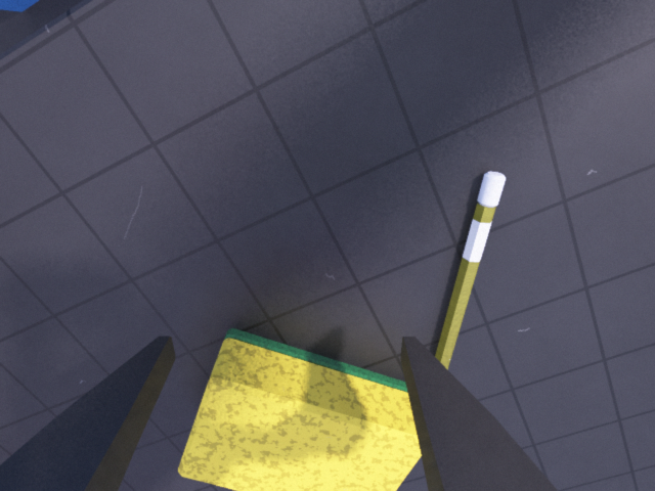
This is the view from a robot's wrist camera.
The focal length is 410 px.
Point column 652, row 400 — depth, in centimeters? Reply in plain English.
Point column 652, row 400 has a depth from the camera of 20.7 cm.
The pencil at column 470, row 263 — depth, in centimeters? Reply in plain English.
The pencil at column 470, row 263 has a depth from the camera of 16.6 cm.
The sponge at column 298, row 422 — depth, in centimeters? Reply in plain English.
The sponge at column 298, row 422 has a depth from the camera of 16.9 cm.
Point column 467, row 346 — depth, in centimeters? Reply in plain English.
Point column 467, row 346 has a depth from the camera of 19.4 cm.
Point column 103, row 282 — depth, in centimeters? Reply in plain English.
Point column 103, row 282 has a depth from the camera of 18.1 cm.
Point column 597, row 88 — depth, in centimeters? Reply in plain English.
Point column 597, row 88 has a depth from the camera of 14.4 cm.
